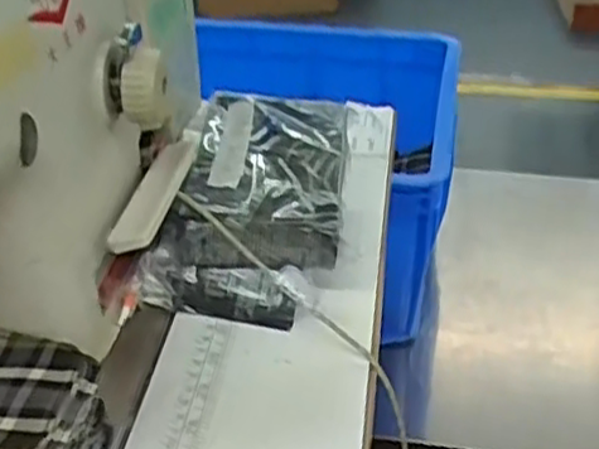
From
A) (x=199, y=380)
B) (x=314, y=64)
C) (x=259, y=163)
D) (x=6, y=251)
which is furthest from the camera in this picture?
(x=314, y=64)

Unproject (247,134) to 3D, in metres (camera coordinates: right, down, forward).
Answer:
(-0.032, -0.056, 0.534)

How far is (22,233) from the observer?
0.404 meters

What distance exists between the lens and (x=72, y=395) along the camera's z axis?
0.383 metres

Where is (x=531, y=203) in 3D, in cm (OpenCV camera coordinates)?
(27.6, -2.5, 100.0)

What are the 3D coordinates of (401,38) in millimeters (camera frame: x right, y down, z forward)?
(114, -208, 946)

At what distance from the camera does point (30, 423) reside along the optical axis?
1.221 ft

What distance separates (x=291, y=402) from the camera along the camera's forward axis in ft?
1.459

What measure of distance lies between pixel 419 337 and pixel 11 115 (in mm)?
529

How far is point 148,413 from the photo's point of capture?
440 millimetres

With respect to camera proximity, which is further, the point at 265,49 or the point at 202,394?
the point at 265,49

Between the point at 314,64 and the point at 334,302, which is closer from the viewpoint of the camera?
the point at 334,302

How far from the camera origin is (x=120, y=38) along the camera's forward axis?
44.1cm

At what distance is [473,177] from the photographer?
1.036 metres

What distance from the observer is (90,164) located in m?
0.461

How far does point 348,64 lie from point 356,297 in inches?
19.75

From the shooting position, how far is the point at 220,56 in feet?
3.373

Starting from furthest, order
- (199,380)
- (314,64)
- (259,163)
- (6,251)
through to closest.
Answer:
(314,64), (259,163), (199,380), (6,251)

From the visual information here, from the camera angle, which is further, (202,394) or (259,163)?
(259,163)

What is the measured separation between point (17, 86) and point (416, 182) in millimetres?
417

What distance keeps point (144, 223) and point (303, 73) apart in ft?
1.822

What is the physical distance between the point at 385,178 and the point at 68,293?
0.856 feet

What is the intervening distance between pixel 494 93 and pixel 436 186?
128.2 cm
